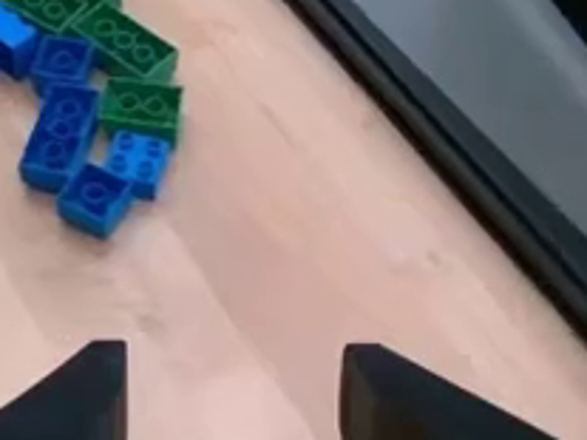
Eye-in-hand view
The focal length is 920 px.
Looking at this photo, would you say pixel [545, 78] is nearer to the camera than pixel [131, 347]?
No
distance camera pixel [185, 58]
Reply in plain English.
The camera is 59.3 centimeters from pixel [185, 58].
Camera distance of pixel [143, 330]? Reply in plain English.
That's 49.0 centimeters.
